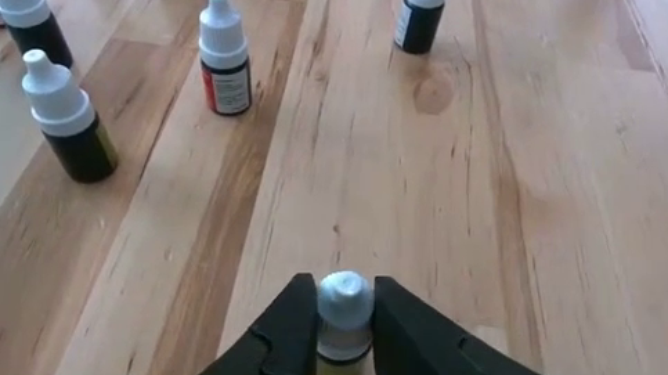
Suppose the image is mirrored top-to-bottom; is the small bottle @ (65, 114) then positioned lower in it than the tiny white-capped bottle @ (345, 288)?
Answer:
Yes
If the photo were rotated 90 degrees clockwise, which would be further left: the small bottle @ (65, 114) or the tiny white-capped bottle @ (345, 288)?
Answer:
The tiny white-capped bottle
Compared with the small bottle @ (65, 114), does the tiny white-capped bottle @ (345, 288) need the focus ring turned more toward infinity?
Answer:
No
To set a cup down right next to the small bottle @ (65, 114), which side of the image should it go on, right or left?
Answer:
Left
